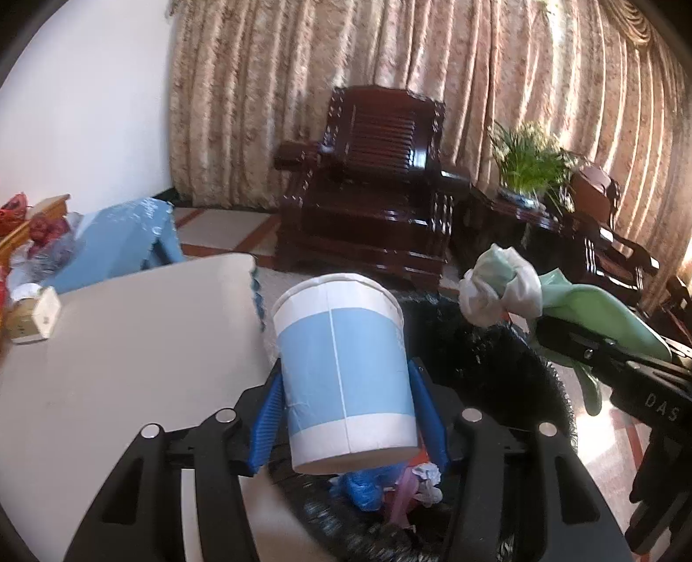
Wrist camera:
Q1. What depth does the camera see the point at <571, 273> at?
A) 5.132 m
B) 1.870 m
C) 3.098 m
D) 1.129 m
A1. D

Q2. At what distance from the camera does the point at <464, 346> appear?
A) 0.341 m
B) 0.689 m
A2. A

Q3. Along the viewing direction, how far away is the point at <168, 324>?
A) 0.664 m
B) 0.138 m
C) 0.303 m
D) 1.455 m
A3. C

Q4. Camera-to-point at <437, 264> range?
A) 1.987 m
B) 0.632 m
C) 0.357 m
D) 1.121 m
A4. D

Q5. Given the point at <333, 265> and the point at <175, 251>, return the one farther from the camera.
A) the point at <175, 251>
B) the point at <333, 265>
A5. B

